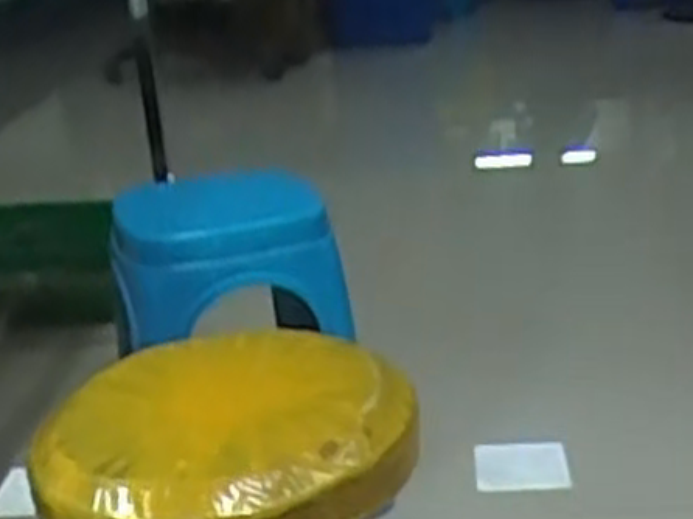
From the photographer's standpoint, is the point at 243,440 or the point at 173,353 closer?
the point at 243,440

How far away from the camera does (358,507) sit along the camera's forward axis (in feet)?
2.89

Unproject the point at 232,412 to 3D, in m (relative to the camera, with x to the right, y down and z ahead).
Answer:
(-0.091, 0.122, 0.919)

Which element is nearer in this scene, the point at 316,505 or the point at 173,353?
the point at 316,505

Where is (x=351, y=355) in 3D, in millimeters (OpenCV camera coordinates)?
(5, 85, 1022)

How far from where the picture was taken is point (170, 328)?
1.53 metres

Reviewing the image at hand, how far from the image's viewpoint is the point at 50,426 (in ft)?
3.13

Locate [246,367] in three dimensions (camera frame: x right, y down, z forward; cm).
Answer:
(-8.6, 9.4, 99.8)

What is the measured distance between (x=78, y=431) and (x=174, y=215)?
550 millimetres

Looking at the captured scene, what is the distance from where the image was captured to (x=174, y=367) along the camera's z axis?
100.6cm

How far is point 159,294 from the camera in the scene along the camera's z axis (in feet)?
4.86

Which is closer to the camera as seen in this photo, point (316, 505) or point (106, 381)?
point (316, 505)

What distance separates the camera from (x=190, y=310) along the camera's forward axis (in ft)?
4.96

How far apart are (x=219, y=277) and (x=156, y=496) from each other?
0.65m

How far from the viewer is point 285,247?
4.786ft

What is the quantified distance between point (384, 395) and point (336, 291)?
569 mm

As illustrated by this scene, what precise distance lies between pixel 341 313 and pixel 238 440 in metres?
0.67

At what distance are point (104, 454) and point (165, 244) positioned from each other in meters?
0.58

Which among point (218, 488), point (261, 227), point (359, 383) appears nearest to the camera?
point (218, 488)

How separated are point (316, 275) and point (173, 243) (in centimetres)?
18.5

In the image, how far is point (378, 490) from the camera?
88.7cm

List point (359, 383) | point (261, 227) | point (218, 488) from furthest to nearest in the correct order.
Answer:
point (261, 227)
point (359, 383)
point (218, 488)

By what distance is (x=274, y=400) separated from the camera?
93.0 cm
